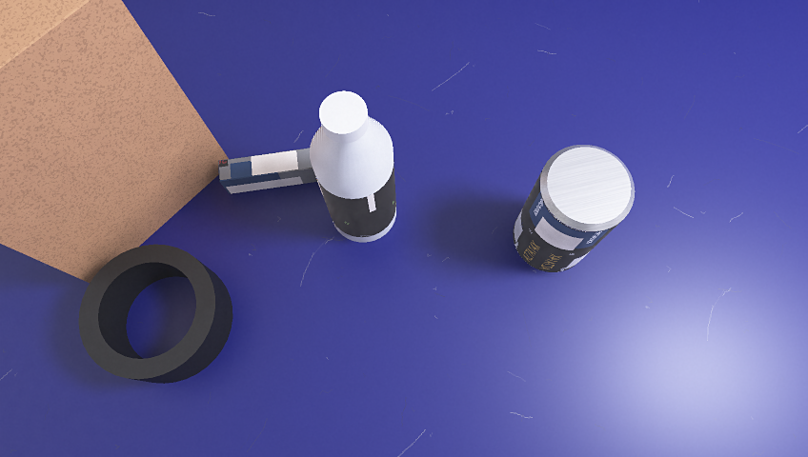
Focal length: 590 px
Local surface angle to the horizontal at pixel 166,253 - 0°
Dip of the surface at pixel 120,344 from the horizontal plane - 90°
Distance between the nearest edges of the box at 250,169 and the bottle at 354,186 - 0.015 m
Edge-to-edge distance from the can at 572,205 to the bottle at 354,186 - 0.105 m
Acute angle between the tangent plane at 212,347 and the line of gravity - 0°
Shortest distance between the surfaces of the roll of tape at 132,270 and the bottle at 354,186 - 0.108 m
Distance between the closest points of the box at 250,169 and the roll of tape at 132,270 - 0.069 m
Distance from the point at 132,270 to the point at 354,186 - 0.208 m
